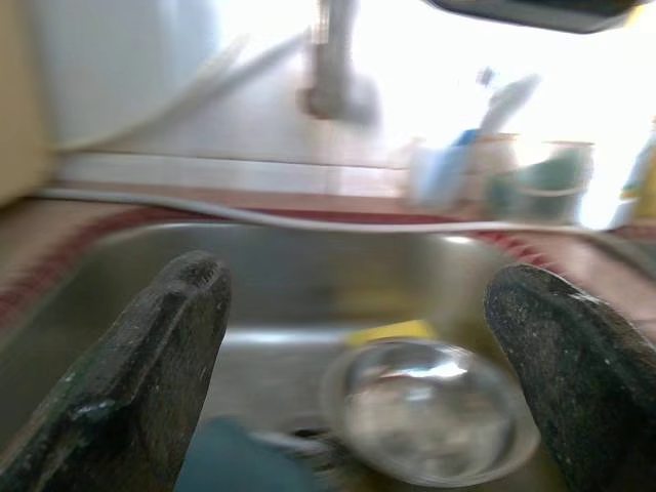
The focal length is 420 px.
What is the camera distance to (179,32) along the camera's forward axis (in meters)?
0.422

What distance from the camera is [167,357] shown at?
2.61 inches

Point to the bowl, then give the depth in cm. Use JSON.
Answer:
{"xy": [425, 409], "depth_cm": 34.4}

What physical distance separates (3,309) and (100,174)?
25.6 cm

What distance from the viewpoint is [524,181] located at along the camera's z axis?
0.415 meters

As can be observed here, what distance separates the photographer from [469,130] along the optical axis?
435mm

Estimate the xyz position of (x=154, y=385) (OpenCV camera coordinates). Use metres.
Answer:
(-0.027, 0.022, 0.063)

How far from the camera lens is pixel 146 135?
45.8cm

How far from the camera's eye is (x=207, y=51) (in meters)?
0.432

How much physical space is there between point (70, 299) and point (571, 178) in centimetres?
46.8

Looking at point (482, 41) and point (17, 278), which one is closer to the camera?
point (17, 278)

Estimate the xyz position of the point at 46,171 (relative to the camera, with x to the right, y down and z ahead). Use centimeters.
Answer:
(-28.8, -7.4, 42.0)

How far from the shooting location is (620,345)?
0.064 m

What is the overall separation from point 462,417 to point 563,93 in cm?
40.2

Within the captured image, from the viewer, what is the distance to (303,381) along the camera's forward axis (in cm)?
43.4

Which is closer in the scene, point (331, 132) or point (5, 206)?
point (5, 206)

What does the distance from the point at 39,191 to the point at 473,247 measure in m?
0.444

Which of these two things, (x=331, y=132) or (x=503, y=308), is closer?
(x=503, y=308)
